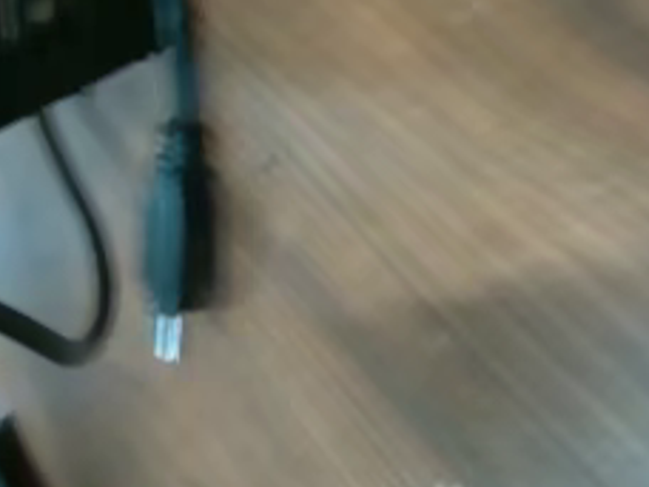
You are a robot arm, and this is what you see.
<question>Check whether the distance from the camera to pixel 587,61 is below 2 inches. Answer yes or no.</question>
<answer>no</answer>
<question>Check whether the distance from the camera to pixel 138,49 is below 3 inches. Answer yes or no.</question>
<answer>no</answer>
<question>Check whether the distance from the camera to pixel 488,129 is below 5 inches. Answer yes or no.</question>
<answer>yes</answer>
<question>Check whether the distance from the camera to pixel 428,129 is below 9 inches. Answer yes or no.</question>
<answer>yes</answer>
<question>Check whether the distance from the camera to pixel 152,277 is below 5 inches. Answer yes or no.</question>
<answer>no</answer>
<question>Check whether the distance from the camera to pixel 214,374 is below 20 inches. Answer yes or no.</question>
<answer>yes</answer>
